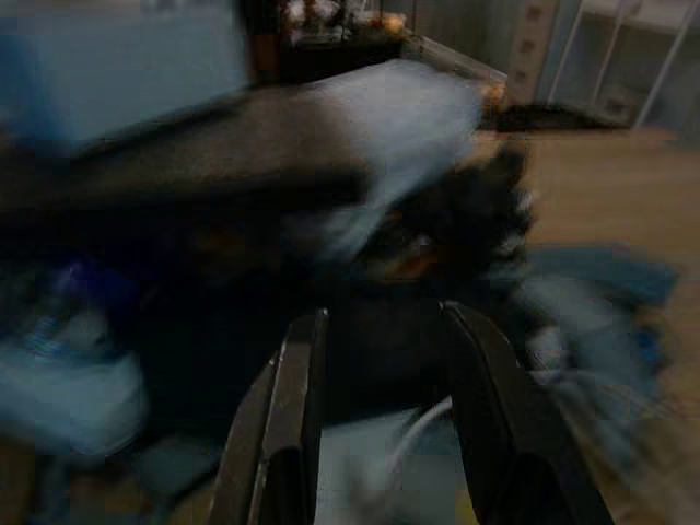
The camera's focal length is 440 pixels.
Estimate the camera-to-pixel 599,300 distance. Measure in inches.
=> 10.5 inches.
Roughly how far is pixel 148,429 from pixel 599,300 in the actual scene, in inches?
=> 10.0 inches.
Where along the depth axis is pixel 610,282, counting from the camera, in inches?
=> 11.2 inches.
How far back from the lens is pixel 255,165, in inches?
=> 7.0 inches.
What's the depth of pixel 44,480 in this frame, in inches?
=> 7.6 inches.
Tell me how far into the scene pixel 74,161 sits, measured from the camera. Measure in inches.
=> 7.4 inches.
